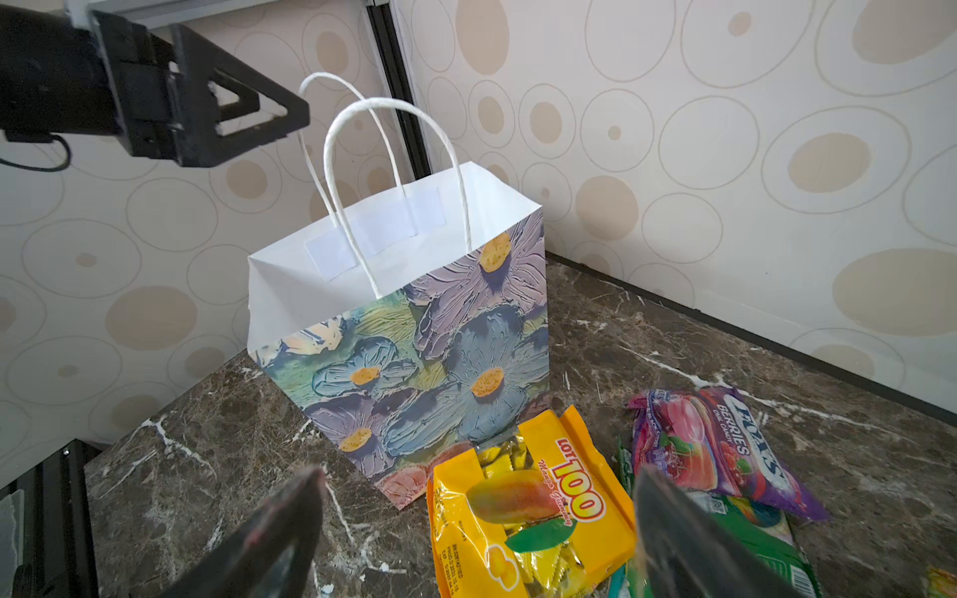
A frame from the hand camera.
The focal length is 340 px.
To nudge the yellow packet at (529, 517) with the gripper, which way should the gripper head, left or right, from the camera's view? right
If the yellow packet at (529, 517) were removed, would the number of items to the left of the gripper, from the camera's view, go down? no
